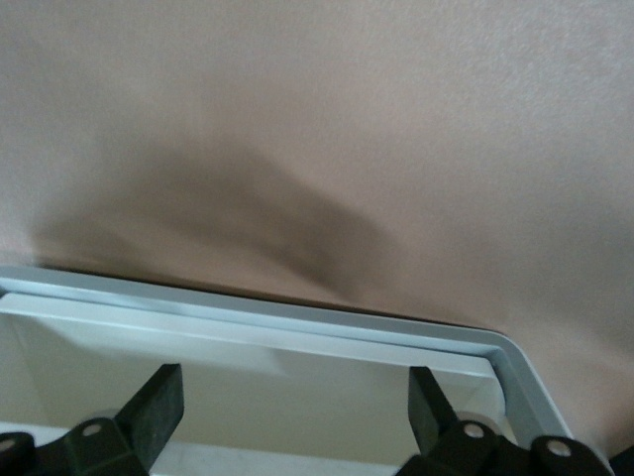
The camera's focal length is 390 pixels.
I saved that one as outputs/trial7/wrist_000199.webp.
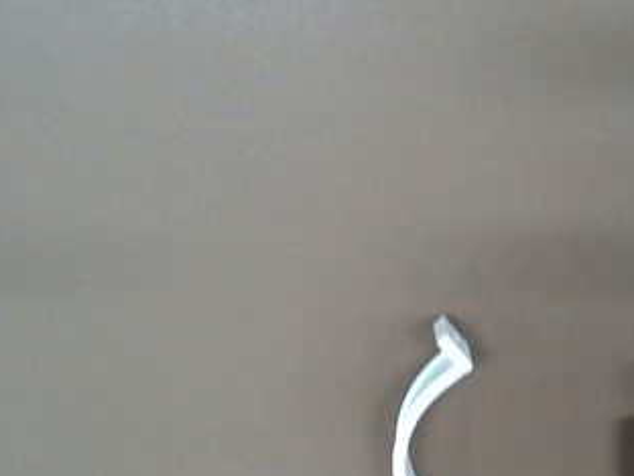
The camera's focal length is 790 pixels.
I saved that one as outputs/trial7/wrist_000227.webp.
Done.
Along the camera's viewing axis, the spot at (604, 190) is 39.9 centimeters out.
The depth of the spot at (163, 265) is 45.4 centimeters.
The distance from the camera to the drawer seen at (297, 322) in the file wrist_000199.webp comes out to 19.3 centimeters.
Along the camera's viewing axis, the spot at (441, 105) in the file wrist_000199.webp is 14.9 centimeters out.
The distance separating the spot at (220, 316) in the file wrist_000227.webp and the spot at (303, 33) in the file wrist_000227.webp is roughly 16.2 centimeters.
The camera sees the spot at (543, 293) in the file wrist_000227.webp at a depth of 42.1 centimeters.
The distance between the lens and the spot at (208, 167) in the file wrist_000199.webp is 16.9 centimeters.
